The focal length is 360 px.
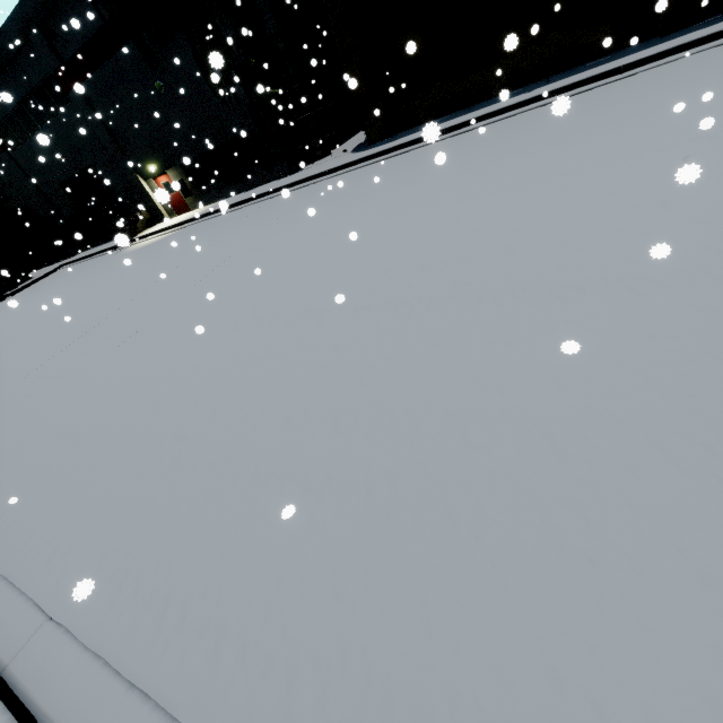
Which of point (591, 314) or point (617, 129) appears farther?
point (617, 129)

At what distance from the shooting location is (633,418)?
2.57m

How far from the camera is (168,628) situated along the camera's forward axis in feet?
8.65

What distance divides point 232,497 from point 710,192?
635 cm

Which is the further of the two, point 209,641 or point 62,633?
point 62,633

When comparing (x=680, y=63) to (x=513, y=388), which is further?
(x=680, y=63)

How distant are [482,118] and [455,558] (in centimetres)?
1371

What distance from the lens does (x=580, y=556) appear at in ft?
6.81

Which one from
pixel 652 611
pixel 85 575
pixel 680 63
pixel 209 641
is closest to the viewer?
pixel 652 611

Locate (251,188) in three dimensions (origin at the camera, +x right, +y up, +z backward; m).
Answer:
(-6.05, 9.52, -19.84)

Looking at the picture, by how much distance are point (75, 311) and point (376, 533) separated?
1523cm

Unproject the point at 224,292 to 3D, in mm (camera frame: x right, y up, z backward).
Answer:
(-3171, 1605, -8352)

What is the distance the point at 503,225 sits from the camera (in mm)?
5664

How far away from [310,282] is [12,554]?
5388 mm

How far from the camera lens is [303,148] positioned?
18750mm

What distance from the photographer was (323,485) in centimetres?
311

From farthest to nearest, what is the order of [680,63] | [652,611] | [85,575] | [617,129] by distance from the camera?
[680,63]
[617,129]
[85,575]
[652,611]

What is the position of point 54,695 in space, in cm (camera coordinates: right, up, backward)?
(-211, -230, -249)

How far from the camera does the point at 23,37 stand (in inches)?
733

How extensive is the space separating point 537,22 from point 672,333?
14411 millimetres

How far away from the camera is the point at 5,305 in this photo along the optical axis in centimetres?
2309

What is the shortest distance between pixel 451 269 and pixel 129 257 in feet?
64.8

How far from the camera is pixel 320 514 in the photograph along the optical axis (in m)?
2.90
